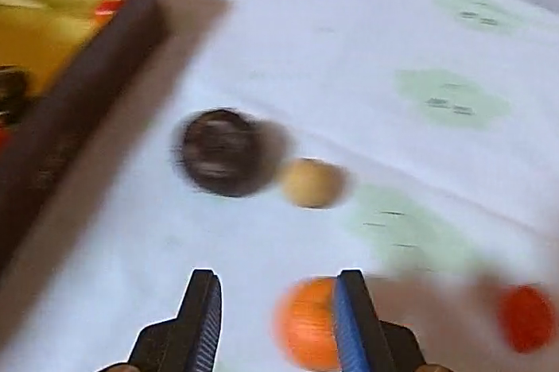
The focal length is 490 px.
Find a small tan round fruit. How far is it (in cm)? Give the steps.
Pixel: (310, 181)
Opposite edges: (311, 159), (311, 207)
Apparent size = 207 - 159 = 48 px
Real size ≈ 2.3 cm
Distance = focal length * real size / apparent size = 490 * 2.3 / 48 = 23.5 cm
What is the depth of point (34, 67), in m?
0.316
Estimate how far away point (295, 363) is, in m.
0.194
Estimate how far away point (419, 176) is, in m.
0.249
